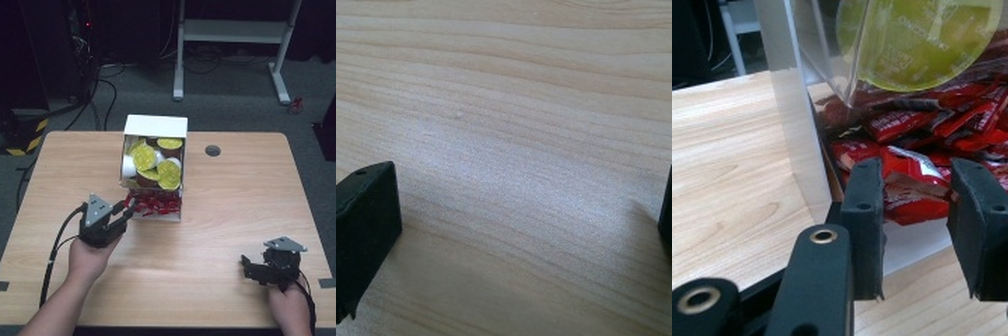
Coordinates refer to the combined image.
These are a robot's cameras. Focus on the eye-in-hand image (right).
Which has the lower depth value, the crumpled red packet at (912, 191) or the spot at pixel (681, 189)? Reply in plain English.
The crumpled red packet at (912, 191) is the nearer one.
Let me know the depth of the spot at pixel (769, 119). Reply in plain English.
That's 359 millimeters.
How do the spot at pixel (933, 282) and the yellow cup lid at (919, 32) compare, which is closer to the camera? Reply in plain English.
The yellow cup lid at (919, 32) sits closer.
What distance separates the yellow cup lid at (919, 32) from the crumpled red packet at (912, 191)? Reply in plain English.
Approximately 53 millimeters.
Range to the spot at pixel (880, 92)? Reply in plain English.
It's roughly 124 millimeters from the lens.
the spot at pixel (765, 50) further from lens than the spot at pixel (903, 79)
yes
Say the depth of the spot at pixel (963, 171). Reply in plain English.
I'd say 93 millimeters.
